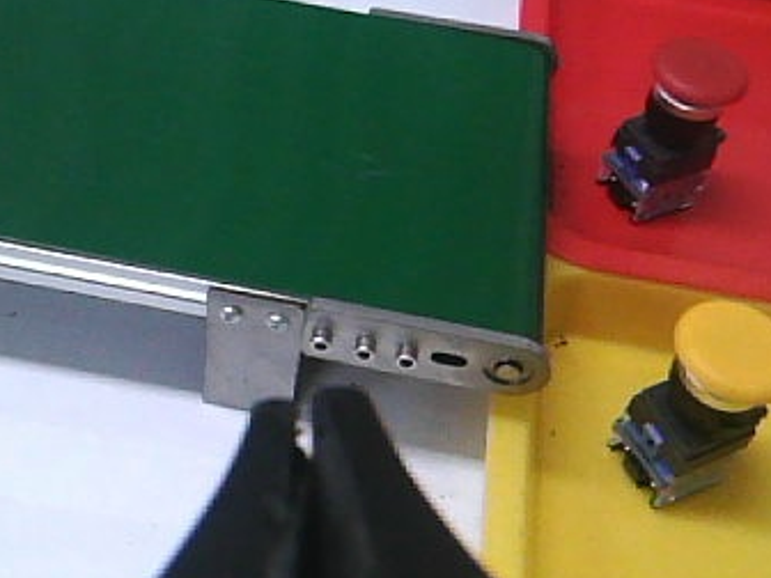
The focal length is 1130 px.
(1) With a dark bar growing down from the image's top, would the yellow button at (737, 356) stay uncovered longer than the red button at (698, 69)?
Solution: yes
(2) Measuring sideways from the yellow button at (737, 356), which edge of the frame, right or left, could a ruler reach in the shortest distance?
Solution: right
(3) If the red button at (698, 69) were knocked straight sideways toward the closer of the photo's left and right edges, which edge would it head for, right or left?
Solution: right
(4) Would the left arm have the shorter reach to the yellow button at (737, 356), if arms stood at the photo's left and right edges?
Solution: no
